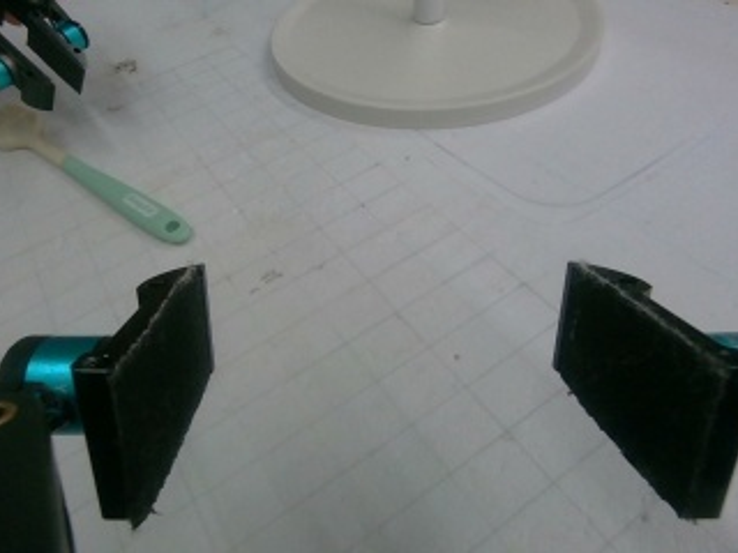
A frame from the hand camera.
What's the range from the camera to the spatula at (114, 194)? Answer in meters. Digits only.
0.250
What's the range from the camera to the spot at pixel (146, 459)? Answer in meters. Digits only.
0.072
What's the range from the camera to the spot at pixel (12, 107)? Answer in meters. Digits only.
0.321
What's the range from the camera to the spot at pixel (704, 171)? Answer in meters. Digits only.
0.235
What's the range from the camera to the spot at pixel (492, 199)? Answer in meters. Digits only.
0.232
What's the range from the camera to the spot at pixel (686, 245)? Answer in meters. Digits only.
0.209
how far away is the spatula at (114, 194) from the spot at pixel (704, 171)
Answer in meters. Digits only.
0.283
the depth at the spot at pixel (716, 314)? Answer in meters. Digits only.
0.188
